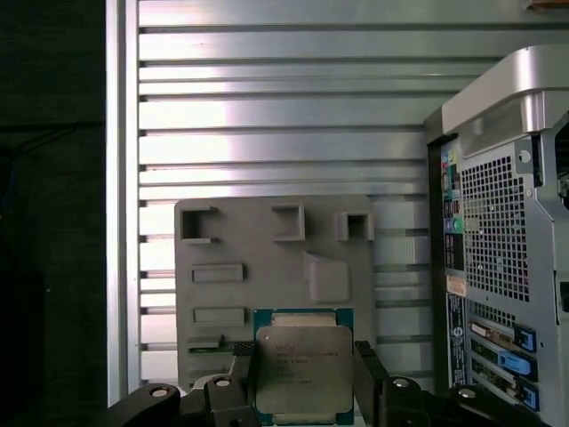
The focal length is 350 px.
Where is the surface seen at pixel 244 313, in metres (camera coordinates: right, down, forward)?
(-0.041, 0.104, 0.380)

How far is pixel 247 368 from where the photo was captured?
0.13 m

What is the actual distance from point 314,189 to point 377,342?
18.4cm

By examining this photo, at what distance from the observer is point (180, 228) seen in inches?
13.76

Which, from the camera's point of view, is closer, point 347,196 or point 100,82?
point 347,196

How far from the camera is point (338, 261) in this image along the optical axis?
0.25m

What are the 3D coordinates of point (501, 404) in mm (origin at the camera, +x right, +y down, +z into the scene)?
(63, 54, 101)

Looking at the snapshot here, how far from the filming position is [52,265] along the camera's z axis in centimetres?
120.3

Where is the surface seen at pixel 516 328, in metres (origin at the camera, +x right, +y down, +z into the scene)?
(0.178, 0.085, 0.265)

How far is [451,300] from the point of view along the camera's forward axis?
0.38 m

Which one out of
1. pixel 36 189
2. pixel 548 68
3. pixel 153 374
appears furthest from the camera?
pixel 36 189

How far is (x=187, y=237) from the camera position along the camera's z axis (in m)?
0.36

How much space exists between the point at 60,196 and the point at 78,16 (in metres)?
0.64

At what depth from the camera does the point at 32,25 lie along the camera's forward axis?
1234 millimetres

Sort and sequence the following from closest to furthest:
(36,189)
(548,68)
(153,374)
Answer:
1. (548,68)
2. (153,374)
3. (36,189)

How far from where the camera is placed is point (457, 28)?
0.41m

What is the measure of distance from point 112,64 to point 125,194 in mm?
149

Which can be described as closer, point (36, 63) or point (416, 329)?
point (416, 329)

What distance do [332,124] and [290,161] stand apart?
65 millimetres

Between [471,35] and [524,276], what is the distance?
0.30 meters

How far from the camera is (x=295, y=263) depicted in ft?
1.27

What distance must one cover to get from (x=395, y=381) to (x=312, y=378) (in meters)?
0.05

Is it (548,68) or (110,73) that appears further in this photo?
(110,73)
